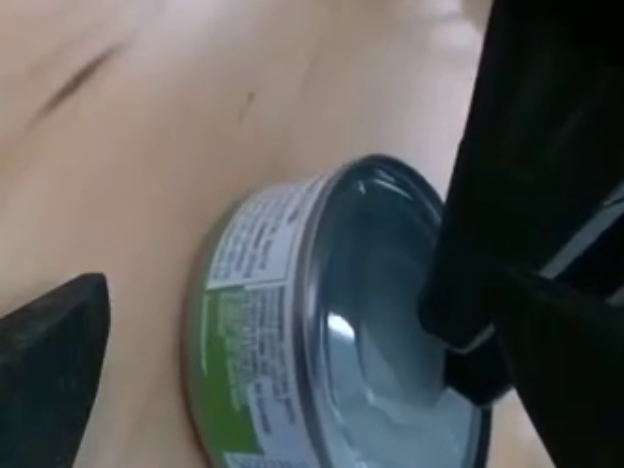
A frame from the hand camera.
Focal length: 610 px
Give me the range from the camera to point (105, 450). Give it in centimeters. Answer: 10.8cm.
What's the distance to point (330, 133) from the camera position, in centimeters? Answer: 18.5cm.
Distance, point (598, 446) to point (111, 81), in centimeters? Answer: 10.4cm.
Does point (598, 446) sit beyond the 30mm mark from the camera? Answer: Yes.
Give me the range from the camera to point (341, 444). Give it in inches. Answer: 4.5in.
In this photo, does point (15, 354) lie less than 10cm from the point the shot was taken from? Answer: Yes.
